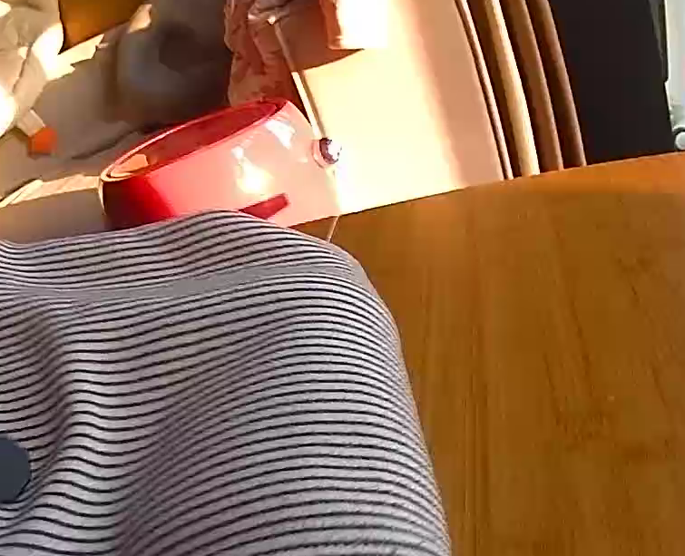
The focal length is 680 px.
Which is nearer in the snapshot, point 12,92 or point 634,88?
point 634,88

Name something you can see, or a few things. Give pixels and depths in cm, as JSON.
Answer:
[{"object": "wooden worktop", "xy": [684, 383], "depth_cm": 21.0}, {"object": "sofa", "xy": [58, 102], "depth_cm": 151.4}]

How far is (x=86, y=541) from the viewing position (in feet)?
0.427

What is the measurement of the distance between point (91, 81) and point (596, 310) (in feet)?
4.868

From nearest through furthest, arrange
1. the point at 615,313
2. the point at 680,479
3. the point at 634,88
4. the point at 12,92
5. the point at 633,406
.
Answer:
the point at 680,479 < the point at 633,406 < the point at 615,313 < the point at 634,88 < the point at 12,92

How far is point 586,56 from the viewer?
3.980 feet

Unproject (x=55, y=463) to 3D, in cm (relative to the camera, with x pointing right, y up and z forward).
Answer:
(-6.8, -4.2, 14.5)

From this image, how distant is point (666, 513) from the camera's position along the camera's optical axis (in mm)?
167

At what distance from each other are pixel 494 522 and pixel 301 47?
75.9 cm

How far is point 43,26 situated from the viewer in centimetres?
153.4

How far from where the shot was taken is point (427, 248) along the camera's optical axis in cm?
35.7

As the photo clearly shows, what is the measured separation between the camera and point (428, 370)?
25.9 centimetres

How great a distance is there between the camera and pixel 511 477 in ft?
0.648

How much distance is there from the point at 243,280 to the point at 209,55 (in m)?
1.287

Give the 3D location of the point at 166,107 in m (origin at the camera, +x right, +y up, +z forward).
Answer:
(-0.368, 0.380, 1.403)

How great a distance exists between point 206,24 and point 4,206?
0.585 metres

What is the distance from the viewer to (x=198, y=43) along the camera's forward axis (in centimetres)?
135.9

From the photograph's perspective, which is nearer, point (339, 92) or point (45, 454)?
point (45, 454)
